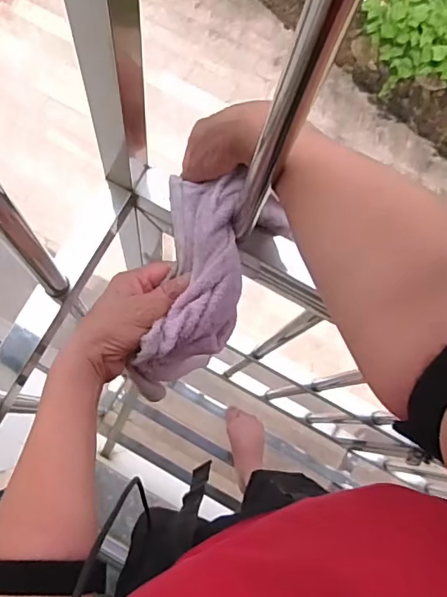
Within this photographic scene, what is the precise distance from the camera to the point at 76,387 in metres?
0.37

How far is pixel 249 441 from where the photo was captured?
124.2 centimetres

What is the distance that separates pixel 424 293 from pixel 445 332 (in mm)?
23

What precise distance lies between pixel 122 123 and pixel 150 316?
0.483 feet

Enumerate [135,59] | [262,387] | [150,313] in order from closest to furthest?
1. [135,59]
2. [150,313]
3. [262,387]

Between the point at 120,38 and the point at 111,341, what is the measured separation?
210 millimetres

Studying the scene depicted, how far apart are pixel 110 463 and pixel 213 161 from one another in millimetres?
1371

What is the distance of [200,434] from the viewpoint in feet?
4.42

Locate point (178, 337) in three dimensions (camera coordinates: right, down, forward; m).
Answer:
(-0.039, 0.034, 0.411)

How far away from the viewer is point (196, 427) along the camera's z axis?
1359 millimetres

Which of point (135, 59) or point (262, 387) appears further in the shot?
point (262, 387)

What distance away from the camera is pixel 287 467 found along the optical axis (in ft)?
4.05

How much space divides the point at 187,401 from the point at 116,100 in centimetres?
110.8

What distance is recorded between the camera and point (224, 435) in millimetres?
1313

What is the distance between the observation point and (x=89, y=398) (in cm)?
38.2

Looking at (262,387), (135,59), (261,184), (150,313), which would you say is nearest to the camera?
(135,59)

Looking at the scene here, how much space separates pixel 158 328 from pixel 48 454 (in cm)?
13.2

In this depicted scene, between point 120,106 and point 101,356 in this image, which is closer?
point 120,106

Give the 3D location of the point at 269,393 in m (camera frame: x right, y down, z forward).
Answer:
(0.109, 0.243, 1.268)

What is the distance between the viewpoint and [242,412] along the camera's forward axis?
1.27 meters

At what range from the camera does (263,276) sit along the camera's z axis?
0.48 meters

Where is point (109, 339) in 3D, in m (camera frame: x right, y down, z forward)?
(-0.094, 0.034, 0.394)
